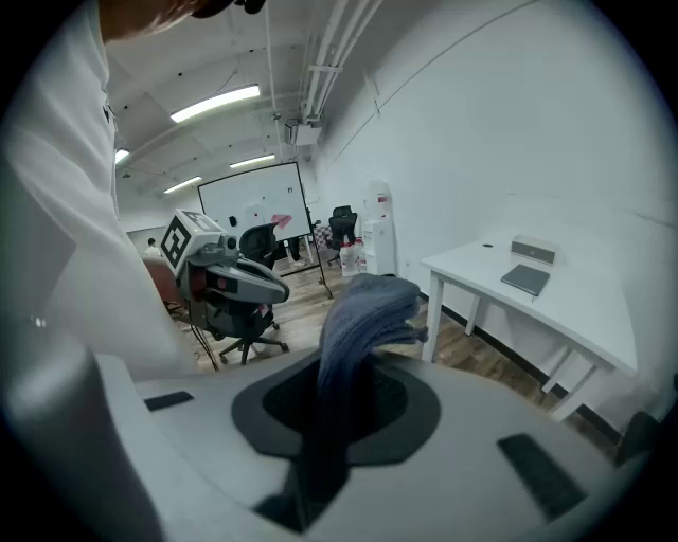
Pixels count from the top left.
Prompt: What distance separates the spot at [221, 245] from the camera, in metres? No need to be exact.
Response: 0.19m.

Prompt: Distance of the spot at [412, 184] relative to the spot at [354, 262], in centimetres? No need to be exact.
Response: 122cm.

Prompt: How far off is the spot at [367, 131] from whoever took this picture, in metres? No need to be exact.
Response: 1.51m.

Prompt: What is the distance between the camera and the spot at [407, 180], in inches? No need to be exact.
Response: 49in.

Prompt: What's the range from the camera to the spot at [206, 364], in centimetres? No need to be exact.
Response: 119cm.

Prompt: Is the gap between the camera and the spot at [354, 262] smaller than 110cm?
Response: No.

